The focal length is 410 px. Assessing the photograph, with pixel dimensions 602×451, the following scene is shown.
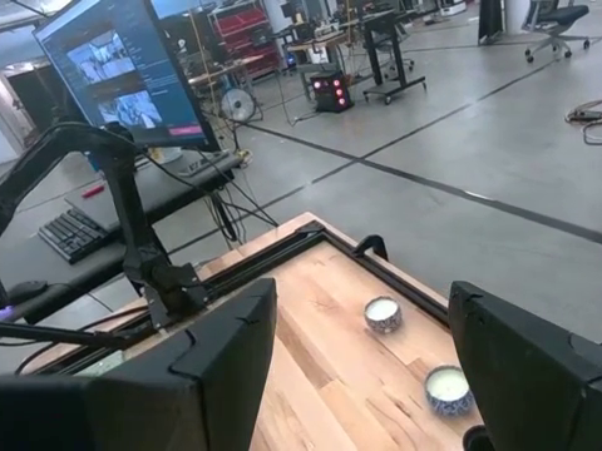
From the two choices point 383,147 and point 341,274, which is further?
point 383,147

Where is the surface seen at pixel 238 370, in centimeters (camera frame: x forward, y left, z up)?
(7.5, 1.1, -2.6)

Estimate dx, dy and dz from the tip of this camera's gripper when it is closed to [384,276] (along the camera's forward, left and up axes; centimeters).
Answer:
(68.6, -14.8, -8.1)

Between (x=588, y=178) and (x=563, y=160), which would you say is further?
(x=563, y=160)

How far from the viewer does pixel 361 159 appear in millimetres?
3694

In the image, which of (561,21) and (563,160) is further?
(561,21)

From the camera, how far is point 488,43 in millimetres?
5762

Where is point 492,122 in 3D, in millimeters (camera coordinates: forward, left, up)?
(3541, -1714, 925)

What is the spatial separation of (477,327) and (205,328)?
0.189 ft

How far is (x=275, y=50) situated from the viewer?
5.868 m

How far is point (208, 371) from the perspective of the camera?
2.45 inches

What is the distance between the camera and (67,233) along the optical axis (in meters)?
1.335

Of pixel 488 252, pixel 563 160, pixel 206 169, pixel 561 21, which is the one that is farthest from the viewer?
pixel 561 21

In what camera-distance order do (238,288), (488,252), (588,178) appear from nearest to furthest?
1. (238,288)
2. (488,252)
3. (588,178)

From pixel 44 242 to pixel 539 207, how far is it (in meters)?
2.418

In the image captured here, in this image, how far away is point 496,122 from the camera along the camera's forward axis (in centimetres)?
352.1

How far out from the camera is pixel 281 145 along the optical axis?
187.90 inches

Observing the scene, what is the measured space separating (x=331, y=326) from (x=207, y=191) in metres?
0.706

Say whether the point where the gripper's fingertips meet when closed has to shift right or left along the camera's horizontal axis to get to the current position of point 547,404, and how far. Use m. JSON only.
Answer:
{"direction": "right", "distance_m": 0.024}

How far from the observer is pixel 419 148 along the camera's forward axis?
11.564 ft

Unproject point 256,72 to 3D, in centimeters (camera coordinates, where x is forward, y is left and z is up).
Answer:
(597.4, 63.8, 223.6)

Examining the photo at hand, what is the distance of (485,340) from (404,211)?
2722 mm

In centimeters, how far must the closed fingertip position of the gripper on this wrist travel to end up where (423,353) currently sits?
56.7

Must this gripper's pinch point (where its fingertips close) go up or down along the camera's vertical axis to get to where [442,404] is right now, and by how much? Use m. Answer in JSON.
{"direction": "down", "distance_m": 0.210}

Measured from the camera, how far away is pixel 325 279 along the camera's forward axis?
0.862 meters

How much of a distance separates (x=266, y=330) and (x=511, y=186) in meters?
2.842

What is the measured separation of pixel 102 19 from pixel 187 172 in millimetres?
474
